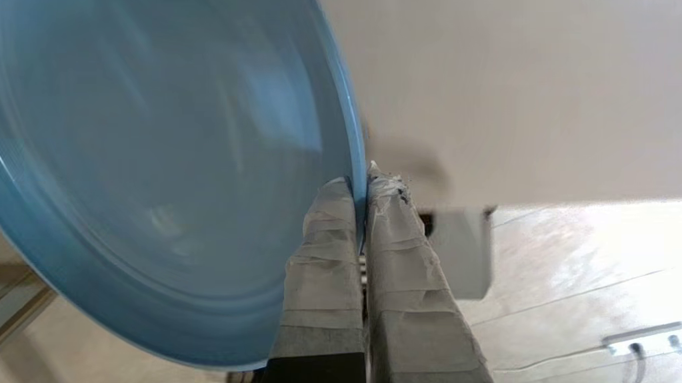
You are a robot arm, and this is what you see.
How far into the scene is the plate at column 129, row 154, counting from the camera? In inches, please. The plate at column 129, row 154 sits about 8.3 inches away.
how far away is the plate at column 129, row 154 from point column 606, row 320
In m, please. About 1.565 metres, straight-line.
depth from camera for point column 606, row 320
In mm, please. The depth is 1372 millimetres.
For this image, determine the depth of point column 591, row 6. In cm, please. Close to 15.8 centimetres.
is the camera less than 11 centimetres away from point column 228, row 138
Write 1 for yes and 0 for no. 0
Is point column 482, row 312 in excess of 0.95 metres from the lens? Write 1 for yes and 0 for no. 1
